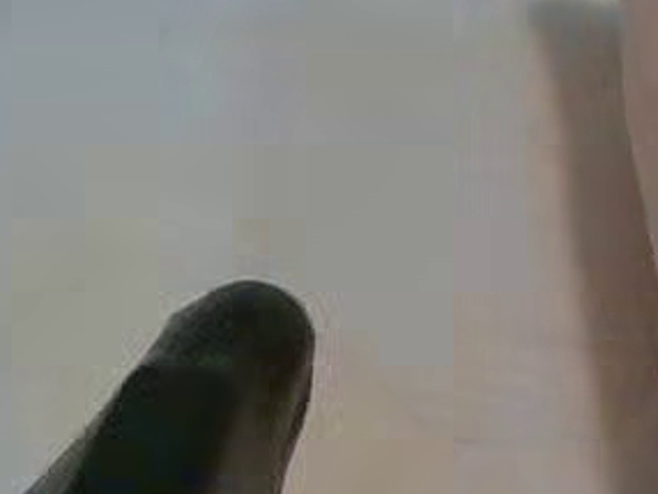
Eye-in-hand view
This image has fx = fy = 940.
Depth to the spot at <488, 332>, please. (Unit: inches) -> About 10.8 in.
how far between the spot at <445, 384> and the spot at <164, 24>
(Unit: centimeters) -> ~19.6 cm
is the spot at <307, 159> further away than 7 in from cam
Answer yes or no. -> yes
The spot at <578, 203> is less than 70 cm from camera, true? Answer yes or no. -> yes
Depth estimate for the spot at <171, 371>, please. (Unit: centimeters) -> That's 8.3 cm.
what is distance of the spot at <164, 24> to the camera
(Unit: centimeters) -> 37.6 cm.
